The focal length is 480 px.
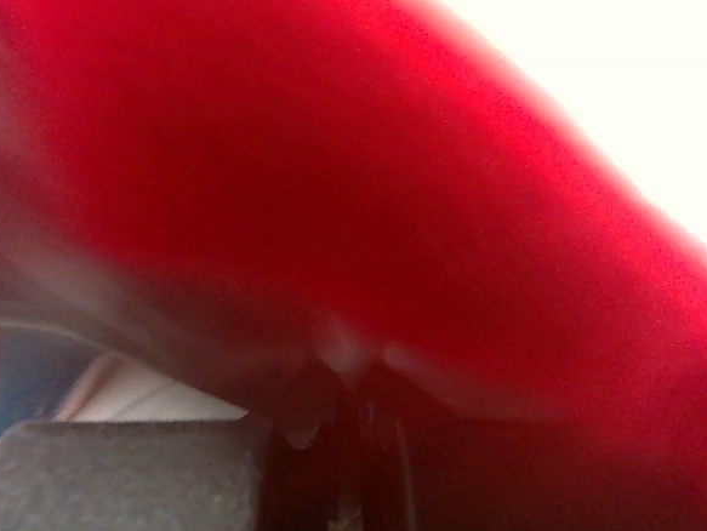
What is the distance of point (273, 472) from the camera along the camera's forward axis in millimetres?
41

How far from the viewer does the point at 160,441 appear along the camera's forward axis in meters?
0.034

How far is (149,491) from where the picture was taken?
1.23 inches

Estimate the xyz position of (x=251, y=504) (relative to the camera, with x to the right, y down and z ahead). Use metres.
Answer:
(-0.007, 0.018, 0.035)

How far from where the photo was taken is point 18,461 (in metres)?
0.034

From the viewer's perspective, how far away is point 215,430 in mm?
34

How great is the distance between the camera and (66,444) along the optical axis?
0.034 meters

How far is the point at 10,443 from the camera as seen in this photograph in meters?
0.034

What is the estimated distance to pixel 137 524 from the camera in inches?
1.18

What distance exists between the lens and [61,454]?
33 mm
